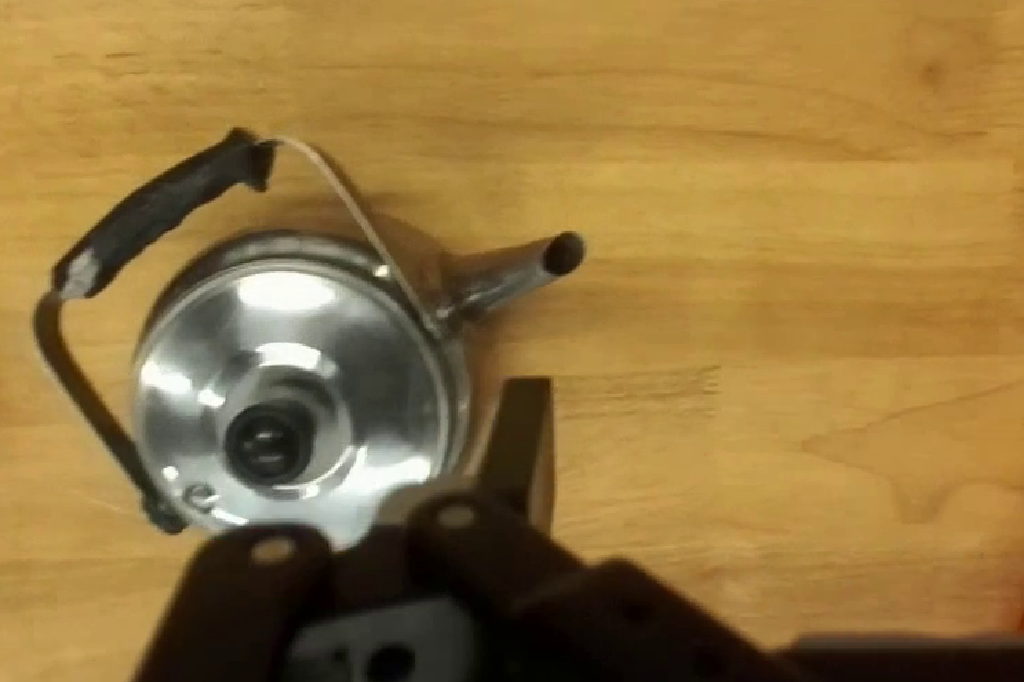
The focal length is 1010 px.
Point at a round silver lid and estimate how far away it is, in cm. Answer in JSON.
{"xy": [299, 391], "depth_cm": 29.6}
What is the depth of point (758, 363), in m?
0.395
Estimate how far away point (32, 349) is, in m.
0.377
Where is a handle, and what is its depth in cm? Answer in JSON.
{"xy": [226, 164], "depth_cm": 30.2}
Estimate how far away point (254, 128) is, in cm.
36.3
